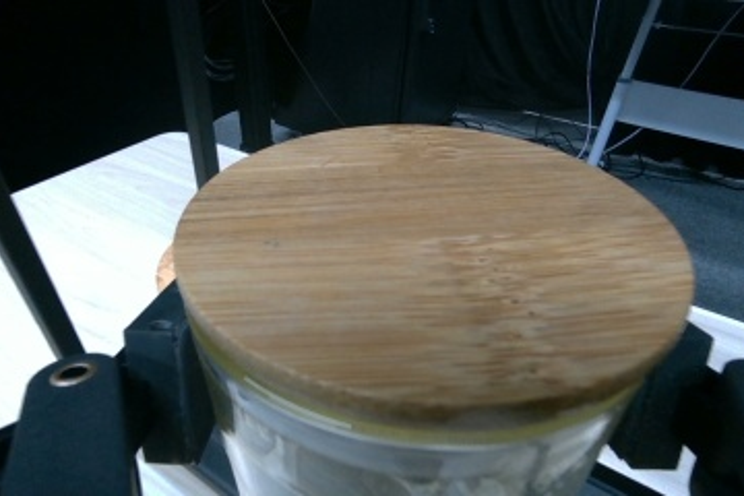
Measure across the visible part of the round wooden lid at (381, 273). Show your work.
True size ~ 7.1 cm
Opposite edges: (178, 273), (691, 273)
Apparent size = 691 - 178 = 513 px
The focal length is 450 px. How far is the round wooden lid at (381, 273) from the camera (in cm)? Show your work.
Distance = focal length * true size / apparent size = 450 * 7.1 / 513 = 6.2 cm
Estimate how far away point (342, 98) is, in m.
1.589
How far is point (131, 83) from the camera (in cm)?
129.3
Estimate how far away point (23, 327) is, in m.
0.282
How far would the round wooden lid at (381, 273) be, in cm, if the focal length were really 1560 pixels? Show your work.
Distance = focal length * true size / apparent size = 1560 * 7.1 / 513 = 21.6 cm
